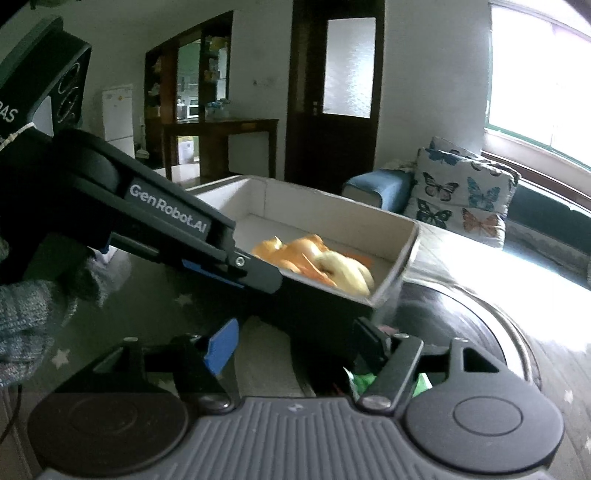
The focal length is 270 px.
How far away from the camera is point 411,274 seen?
36.3 centimetres

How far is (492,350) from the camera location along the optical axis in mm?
235

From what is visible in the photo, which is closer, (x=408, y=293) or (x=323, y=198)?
(x=408, y=293)

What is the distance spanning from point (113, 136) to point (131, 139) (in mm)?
320

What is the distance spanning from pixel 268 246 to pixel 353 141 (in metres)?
2.22

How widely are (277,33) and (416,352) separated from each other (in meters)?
2.84

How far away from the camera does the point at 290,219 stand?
45.0cm

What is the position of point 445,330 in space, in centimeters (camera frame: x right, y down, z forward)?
(16.9, 8.4, 26.9)

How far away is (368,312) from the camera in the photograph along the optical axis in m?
0.20

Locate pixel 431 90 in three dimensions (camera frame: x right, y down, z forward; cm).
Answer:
(97.2, -116.8, 151.4)

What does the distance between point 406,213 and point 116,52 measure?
474.2 centimetres

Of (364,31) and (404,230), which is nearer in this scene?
(404,230)

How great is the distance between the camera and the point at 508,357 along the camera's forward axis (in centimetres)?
22.3

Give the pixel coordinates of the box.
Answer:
[406, 240]

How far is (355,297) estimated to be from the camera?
0.20 metres

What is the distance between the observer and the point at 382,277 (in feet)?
1.12

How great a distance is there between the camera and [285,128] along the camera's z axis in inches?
92.66

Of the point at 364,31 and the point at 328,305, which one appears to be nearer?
the point at 328,305
